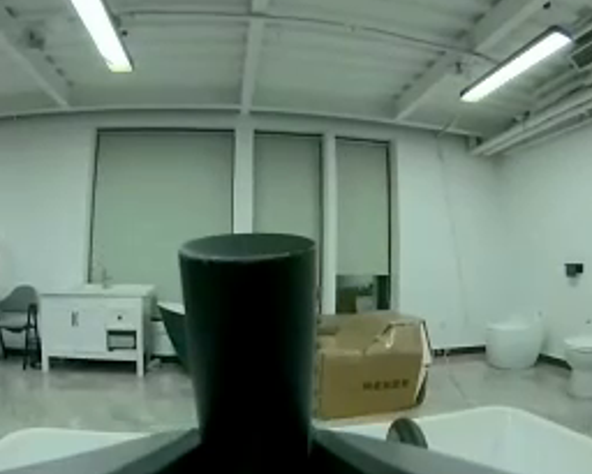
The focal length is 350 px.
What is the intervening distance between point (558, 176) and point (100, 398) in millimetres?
4952

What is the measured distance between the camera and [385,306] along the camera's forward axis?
13.808 ft

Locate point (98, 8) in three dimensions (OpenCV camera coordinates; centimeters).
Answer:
(-120.5, -147.1, 178.7)

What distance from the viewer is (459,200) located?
429.2 centimetres

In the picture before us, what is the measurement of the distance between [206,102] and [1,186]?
101.03 inches

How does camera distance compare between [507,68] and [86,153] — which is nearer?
[507,68]

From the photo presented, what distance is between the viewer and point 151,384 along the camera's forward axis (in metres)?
2.702

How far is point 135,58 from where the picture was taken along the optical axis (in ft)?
9.524

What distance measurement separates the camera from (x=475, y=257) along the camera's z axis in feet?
13.897

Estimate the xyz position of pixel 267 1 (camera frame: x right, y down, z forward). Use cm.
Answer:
(-16.2, -157.4, 209.3)

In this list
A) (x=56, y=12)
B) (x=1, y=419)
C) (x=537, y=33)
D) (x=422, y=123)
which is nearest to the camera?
(x=1, y=419)

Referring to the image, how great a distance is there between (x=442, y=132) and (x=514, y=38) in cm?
181.8

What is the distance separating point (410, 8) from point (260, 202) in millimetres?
2413

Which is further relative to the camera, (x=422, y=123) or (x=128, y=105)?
(x=422, y=123)

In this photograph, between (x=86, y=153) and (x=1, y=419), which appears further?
(x=86, y=153)

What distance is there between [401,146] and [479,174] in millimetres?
1179

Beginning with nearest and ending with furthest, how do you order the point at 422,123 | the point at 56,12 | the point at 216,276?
1. the point at 216,276
2. the point at 56,12
3. the point at 422,123

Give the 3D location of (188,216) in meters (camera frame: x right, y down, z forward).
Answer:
(-1.170, -0.234, 3.691)

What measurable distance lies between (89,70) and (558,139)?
16.405 ft

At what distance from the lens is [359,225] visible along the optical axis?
4.177 meters

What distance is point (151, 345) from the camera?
332.1cm

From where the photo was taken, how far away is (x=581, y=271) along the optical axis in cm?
312.0

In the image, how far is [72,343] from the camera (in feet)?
9.220
